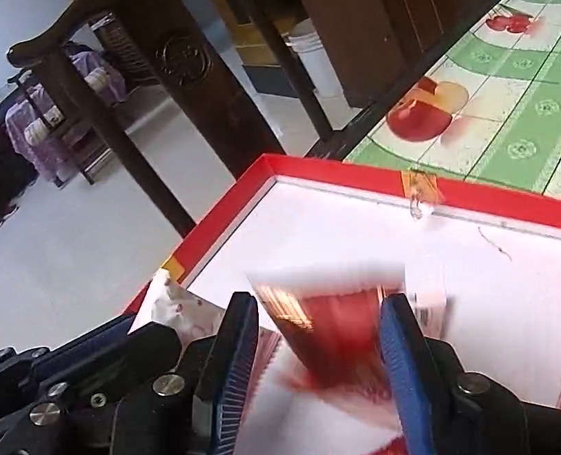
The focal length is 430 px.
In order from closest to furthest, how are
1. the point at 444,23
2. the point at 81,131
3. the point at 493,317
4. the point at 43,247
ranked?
1. the point at 493,317
2. the point at 444,23
3. the point at 43,247
4. the point at 81,131

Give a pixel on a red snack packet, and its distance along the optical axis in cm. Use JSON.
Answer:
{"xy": [330, 332], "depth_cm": 15.4}

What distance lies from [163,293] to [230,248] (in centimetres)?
17.1

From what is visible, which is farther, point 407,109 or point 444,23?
point 444,23

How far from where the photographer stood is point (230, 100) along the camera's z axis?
0.700m

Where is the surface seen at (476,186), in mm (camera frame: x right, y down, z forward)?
(115, -23, 230)

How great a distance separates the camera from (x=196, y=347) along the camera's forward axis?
0.100 m

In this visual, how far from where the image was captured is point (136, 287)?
167.5cm

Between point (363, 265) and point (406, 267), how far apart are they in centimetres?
2.8

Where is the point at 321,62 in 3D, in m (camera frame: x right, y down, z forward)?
(0.191, -0.784, 1.907)

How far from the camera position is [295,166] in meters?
0.328

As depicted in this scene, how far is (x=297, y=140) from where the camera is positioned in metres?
1.879

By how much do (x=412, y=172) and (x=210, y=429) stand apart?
0.218 m

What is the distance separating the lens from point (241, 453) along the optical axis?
0.203m

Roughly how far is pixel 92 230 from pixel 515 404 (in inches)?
95.42

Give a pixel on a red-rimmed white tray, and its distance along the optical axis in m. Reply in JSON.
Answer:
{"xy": [509, 194], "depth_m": 0.216}

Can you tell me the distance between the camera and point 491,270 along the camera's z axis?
21.8 cm

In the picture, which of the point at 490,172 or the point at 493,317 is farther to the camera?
the point at 490,172

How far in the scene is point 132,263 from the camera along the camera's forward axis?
180.8cm
